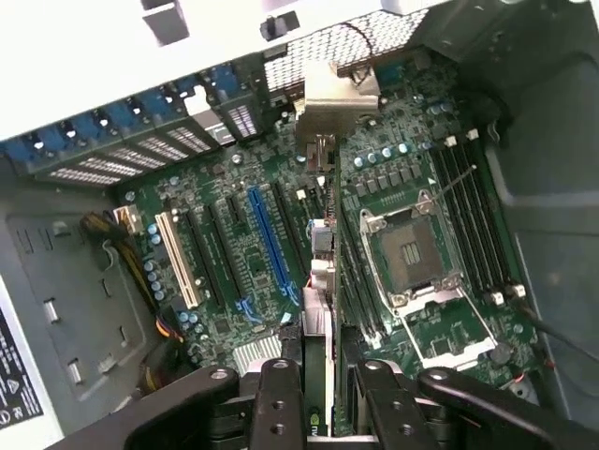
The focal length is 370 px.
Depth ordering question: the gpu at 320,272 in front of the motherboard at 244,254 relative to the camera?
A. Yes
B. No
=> A
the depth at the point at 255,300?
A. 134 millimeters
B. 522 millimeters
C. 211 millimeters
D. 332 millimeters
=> D
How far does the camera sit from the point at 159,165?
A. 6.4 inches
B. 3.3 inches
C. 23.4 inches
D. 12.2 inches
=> D
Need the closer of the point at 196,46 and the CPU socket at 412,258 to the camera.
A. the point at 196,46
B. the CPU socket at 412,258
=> A
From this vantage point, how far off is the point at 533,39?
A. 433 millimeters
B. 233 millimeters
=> B
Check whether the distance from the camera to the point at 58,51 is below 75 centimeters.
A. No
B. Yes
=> B
